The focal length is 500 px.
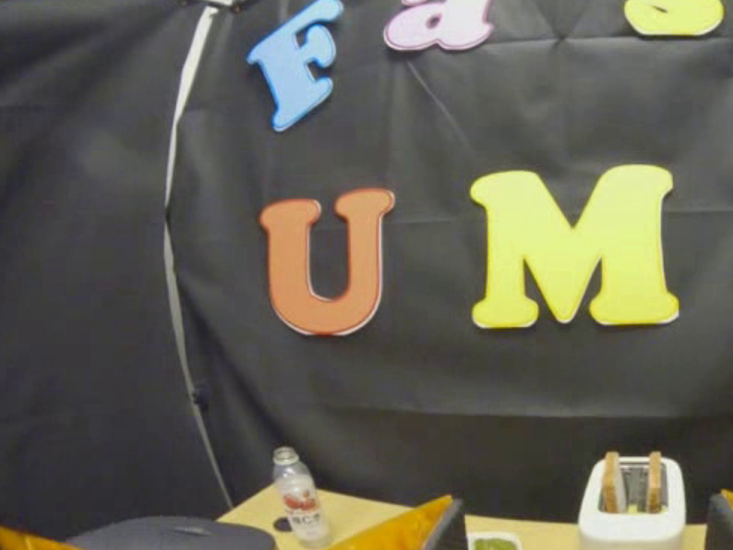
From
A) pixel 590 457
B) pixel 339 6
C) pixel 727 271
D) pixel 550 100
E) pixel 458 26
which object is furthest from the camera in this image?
pixel 339 6

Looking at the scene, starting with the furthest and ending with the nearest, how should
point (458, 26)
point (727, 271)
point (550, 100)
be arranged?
point (458, 26), point (550, 100), point (727, 271)

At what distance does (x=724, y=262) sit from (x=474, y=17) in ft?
2.453

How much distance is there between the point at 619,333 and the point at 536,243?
230mm

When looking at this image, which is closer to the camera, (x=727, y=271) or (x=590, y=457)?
(x=727, y=271)

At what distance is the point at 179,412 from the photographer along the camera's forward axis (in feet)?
3.512

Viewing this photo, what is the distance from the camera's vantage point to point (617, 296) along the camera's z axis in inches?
28.30

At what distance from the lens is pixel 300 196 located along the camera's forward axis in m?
1.025

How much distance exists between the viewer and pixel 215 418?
1.134 metres

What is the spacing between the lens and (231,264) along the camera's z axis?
3.498ft

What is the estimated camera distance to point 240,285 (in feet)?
3.481

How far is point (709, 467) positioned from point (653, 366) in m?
0.238

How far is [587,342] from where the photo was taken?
2.413 ft

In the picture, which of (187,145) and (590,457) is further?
(187,145)

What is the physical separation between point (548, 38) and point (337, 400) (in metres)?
0.905

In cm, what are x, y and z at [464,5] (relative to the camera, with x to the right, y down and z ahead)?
(13.4, -65.2, 88.2)

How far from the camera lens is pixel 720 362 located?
0.609 m

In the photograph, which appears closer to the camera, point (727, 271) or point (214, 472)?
point (727, 271)

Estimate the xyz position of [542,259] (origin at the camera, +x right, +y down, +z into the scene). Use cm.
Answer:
(30.1, -3.1, 79.1)

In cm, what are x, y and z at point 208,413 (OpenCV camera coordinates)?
(-43.0, 36.2, 114.3)

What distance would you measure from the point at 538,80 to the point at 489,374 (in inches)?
24.59

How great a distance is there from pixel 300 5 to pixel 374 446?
1166 millimetres

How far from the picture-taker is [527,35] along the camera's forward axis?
0.819m
